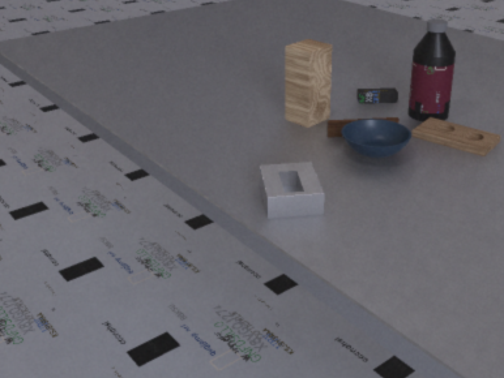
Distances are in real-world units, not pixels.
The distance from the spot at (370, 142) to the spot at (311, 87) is 0.12 m.
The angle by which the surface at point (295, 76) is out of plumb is 0 deg.
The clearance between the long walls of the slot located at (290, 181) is 0.02 m.
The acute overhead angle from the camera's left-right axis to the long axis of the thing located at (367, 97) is 2 deg.
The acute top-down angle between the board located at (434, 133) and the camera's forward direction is 50 deg.
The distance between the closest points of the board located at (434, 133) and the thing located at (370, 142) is 0.03 m.
